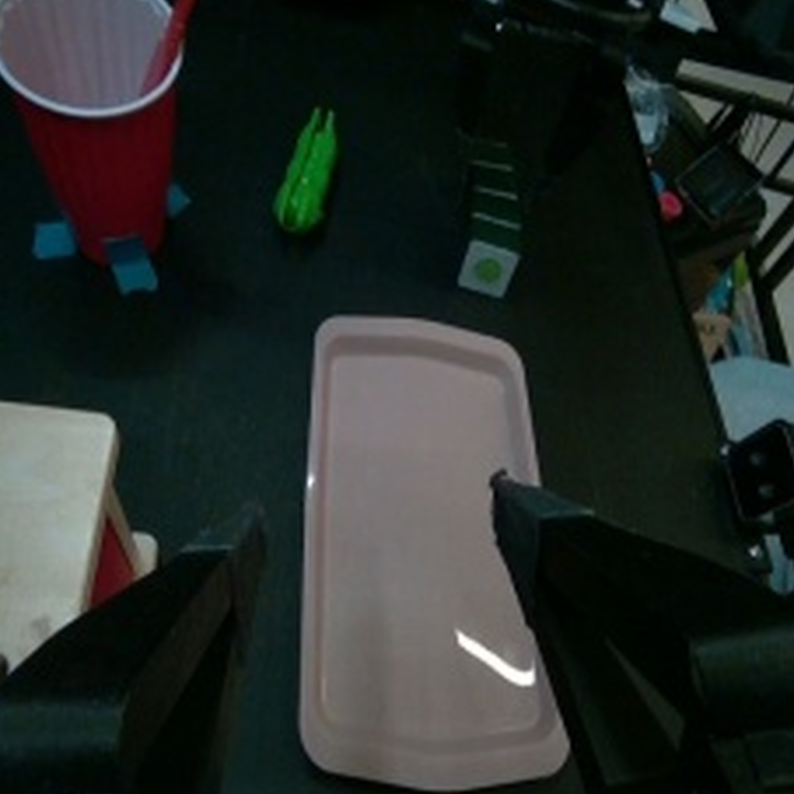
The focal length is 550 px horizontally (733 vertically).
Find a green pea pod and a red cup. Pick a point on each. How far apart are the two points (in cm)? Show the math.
Green pea pod: at (299, 201), depth ≈ 39.3 cm
Red cup: at (75, 54), depth ≈ 33.6 cm
Gap in the image plane ≈ 14.1 cm
Depth gap = 39.3 - 33.6 = 5.7 cm
Straight-line distance = √(gap in the image plane² + depth gap²) = √(14.1² + 5.7²) = 15.2 cm
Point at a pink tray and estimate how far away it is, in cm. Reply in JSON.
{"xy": [421, 666], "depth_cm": 30.9}
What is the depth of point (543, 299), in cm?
43.9
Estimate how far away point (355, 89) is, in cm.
49.4
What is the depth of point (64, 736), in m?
0.069
